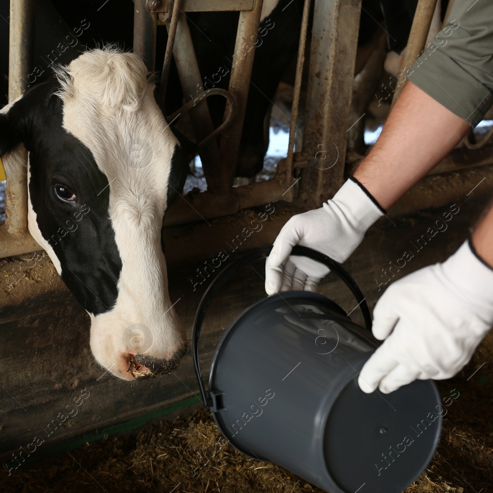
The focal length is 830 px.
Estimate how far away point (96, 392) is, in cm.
150.7
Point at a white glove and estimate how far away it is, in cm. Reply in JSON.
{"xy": [435, 320], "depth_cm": 91.9}
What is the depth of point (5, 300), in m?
1.337
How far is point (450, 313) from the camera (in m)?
0.916
